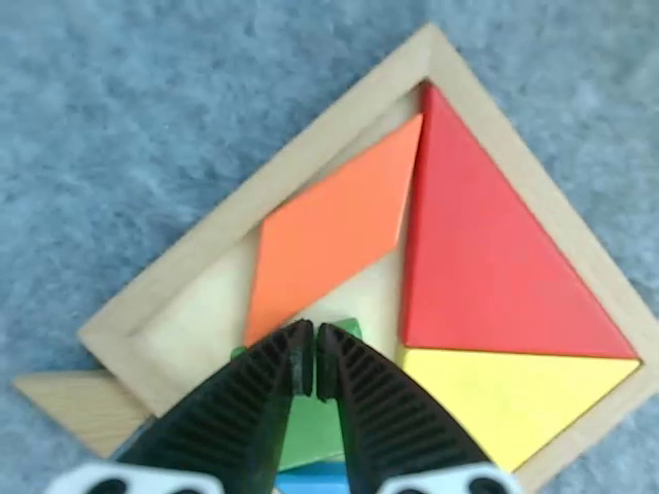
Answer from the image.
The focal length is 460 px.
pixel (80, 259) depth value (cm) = 13.3
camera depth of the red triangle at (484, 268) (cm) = 12.7
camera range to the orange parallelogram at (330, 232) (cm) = 12.1
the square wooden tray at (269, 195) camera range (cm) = 12.0
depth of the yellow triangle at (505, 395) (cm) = 13.3
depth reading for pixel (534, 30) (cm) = 12.7
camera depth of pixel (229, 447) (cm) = 8.2
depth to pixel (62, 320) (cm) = 13.6
